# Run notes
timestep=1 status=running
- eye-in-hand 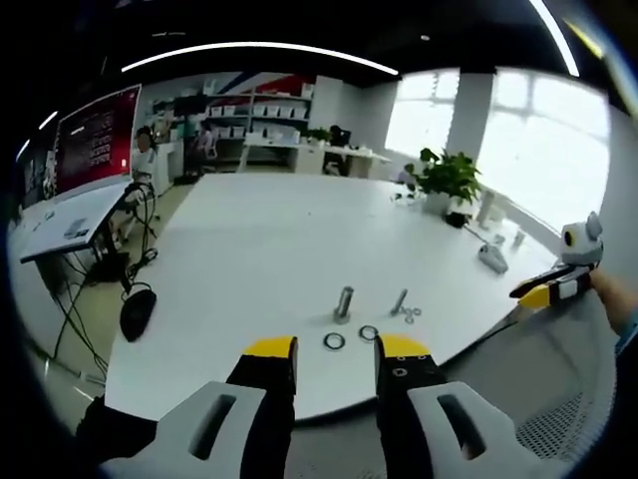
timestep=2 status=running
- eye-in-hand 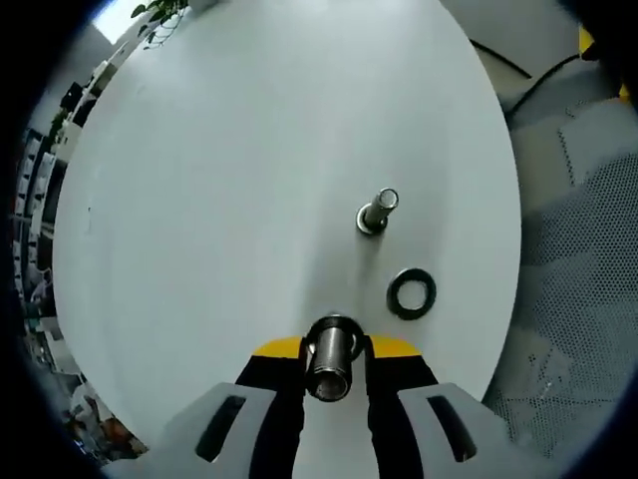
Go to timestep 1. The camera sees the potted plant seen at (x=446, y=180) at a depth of 0.885 meters.
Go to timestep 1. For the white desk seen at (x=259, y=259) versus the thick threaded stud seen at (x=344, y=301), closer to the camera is the thick threaded stud.
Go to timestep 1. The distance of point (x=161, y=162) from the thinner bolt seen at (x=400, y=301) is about 3.528 meters.
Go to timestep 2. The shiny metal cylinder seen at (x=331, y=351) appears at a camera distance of 0.087 meters.
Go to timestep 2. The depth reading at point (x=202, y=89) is 0.168 meters.
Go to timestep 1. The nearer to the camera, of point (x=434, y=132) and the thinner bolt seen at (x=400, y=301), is the thinner bolt seen at (x=400, y=301).
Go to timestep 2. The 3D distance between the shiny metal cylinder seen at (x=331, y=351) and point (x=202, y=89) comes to 0.292 meters.
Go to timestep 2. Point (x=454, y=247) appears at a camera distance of 0.141 meters.
